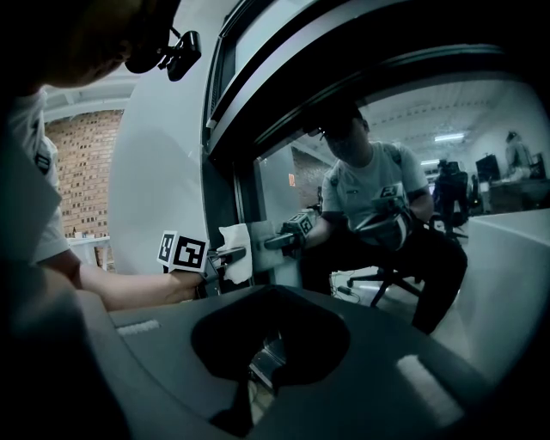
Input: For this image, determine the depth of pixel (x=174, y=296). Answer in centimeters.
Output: 18.1
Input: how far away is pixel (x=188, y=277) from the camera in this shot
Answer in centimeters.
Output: 20.0
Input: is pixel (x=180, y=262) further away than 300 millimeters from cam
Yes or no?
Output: no
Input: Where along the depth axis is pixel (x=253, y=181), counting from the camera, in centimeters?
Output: 45.6
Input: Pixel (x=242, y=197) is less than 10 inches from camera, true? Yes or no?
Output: no
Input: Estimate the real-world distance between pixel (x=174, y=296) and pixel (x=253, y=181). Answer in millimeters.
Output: 407
